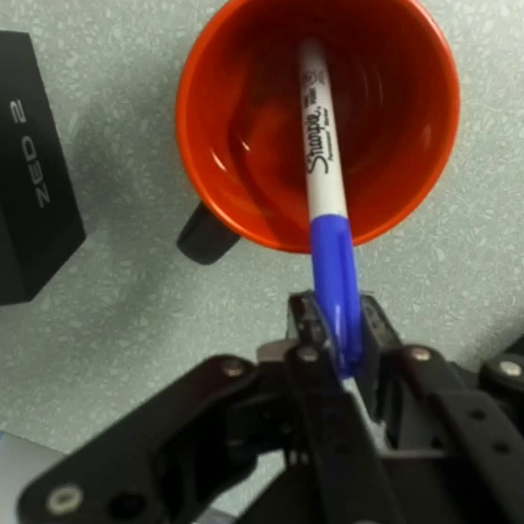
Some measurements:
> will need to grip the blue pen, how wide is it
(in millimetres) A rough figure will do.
12 mm
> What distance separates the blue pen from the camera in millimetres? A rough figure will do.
167 mm
